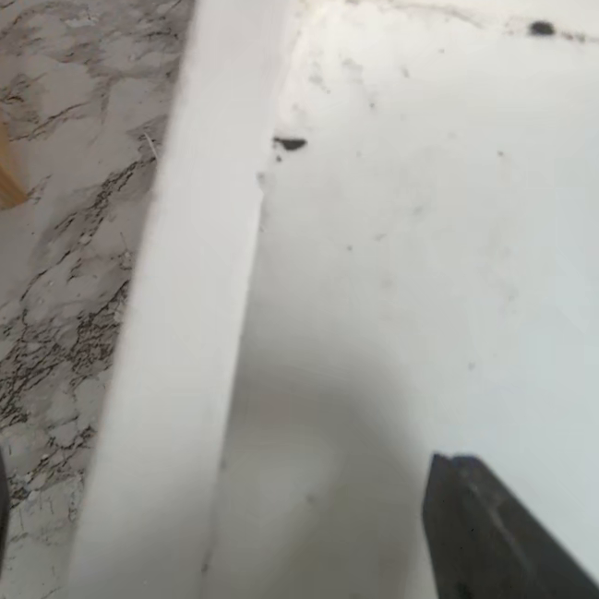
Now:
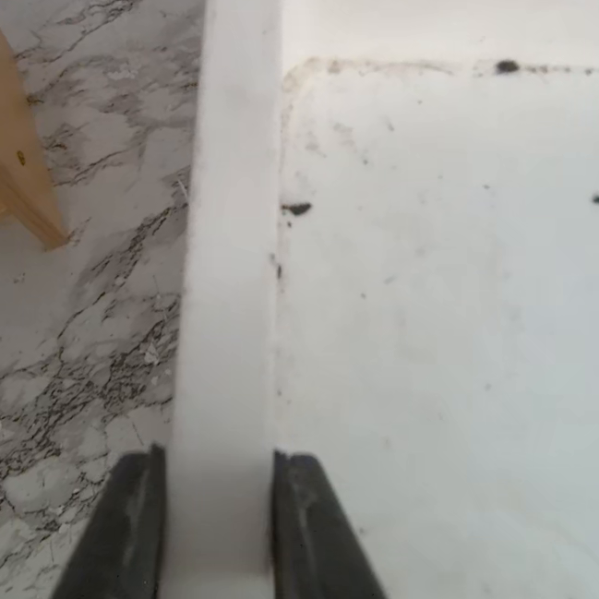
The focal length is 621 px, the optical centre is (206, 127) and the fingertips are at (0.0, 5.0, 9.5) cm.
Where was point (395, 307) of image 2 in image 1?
[382, 267]
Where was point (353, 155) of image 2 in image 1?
[360, 96]
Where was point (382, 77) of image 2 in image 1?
[404, 18]
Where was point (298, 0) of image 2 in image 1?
out of view
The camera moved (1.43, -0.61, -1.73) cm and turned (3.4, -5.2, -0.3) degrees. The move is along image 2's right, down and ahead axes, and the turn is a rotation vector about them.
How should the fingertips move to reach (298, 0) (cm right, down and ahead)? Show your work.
Match in image 1: out of view, so can't triangulate
Depth by eye: about 13.0 cm
Right of the camera: about 1.9 cm
Down from the camera: about -2.5 cm
From the fingertips = (right, down, depth) - fingertips = (1.9, -2.5, 13.0) - (0.0, 5.0, 9.5) = (1.9, -7.5, 3.5) cm
Would closing now pinch that exact spot? no
